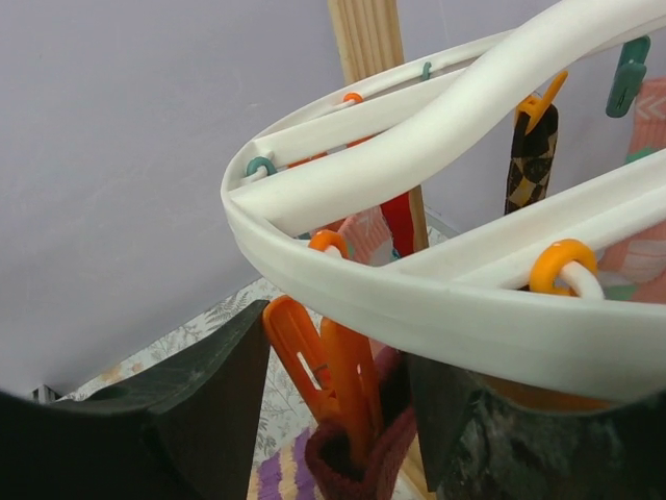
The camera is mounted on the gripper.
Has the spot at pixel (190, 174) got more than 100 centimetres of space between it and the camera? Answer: No.
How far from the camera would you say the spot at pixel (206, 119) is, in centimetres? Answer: About 70.1 centimetres from the camera.
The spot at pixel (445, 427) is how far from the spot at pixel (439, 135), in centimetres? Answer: The distance is about 9.8 centimetres.
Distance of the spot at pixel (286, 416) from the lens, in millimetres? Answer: 617 millimetres from the camera.
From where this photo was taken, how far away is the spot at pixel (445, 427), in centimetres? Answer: I'd say 8.7 centimetres.
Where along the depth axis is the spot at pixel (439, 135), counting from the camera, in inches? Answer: Around 5.9 inches.
